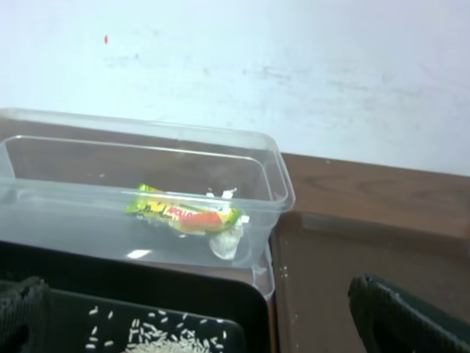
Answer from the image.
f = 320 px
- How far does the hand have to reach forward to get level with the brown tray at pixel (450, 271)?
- 21.7 centimeters.
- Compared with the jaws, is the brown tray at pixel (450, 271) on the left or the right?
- Right.
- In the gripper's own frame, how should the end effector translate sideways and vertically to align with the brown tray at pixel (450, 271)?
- Right: 29.4 centimeters, down: 18.8 centimeters.
